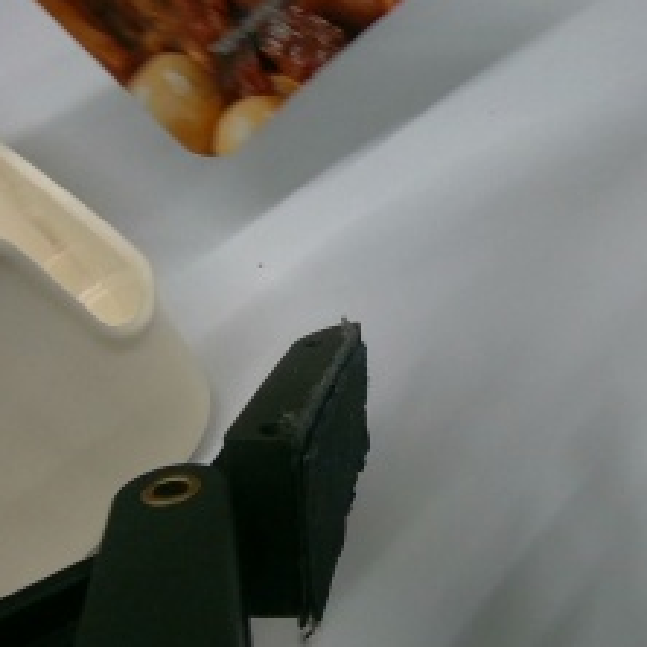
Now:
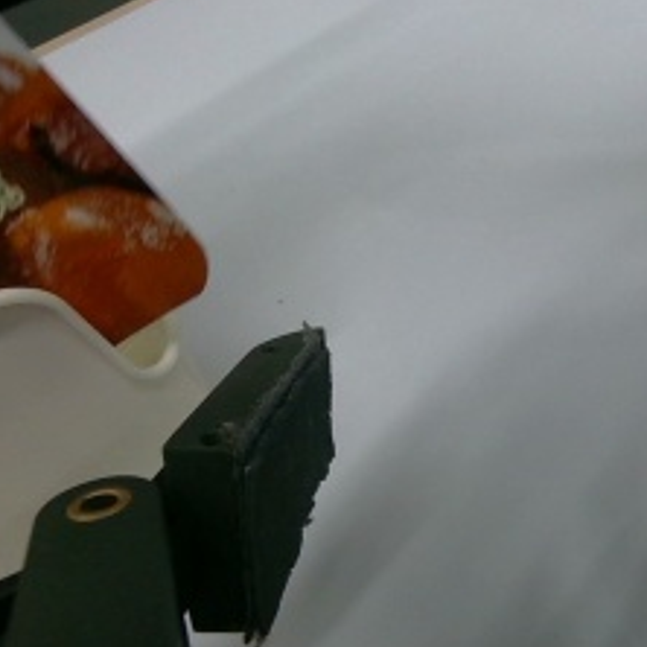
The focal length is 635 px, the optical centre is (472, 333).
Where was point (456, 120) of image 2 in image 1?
[461, 67]
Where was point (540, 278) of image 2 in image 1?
[553, 252]
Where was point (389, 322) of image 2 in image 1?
[384, 294]
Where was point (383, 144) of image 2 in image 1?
[380, 90]
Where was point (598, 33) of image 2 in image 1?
out of view
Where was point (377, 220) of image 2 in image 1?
[373, 177]
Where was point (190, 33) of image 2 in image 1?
out of view
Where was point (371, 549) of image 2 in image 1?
[362, 553]
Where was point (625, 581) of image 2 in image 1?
[641, 601]
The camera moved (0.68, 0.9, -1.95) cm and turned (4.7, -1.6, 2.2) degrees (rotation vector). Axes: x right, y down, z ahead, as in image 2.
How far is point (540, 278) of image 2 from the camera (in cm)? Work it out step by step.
Match in image 1: (553, 252)
Lens distortion: small
Without the rotation = (553, 252) rotated by (-4.7, 1.6, -2.2) degrees = (568, 301)
Parallax in x = 568 − 540 = 28 px
Pixels from centre = 568 − 472 = 96 px
Depth = (focal length × move right − pixels from centre × move ahead) / parallax = (635 × 0.68 − 96 × (-1.95)) / 28 = (431.8 − (-187.2)) / 28 = 619 / 28 = 22.1 cm
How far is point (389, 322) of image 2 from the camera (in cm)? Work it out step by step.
Match in image 1: (384, 294)
Lens distortion: small
Without the rotation = (384, 294) rotated by (-4.7, 1.6, -2.2) degrees = (402, 349)
Parallax in y = 349 − 322 = 27 px
Pixels from centre = 349 − 333 = 16 px
Depth = (focal length × move down − pixels from centre × move ahead) / parallax = (635 × 0.9 − 16 × (-1.95)) / 27 = (571.5 − (-31.2)) / 27 = 602.7 / 27 = 22.3 cm
